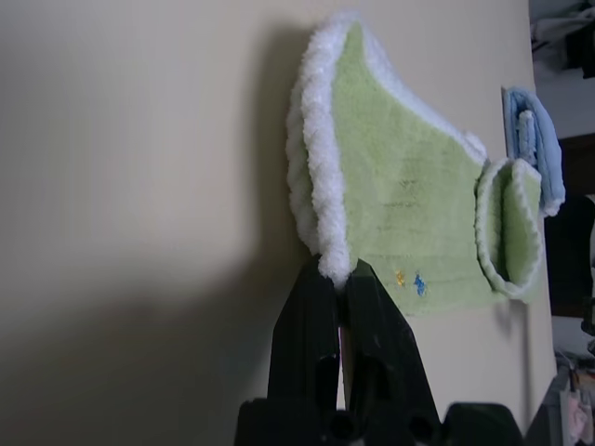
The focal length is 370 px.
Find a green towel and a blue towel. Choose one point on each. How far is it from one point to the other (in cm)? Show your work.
Green towel: pixel (400, 192), depth ≈ 16.7 cm
Blue towel: pixel (532, 139), depth ≈ 47.1 cm
Offset across the image ≈ 27.3 cm
Depth offset = 47.1 - 16.7 = 30.4 cm
Straight-line distance = √(offset across the image² + depth offset²) = √(27.3² + 30.4²) = 40.9 cm
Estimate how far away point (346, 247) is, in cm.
10.8
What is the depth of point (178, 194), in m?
0.104
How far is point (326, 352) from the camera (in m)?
0.079
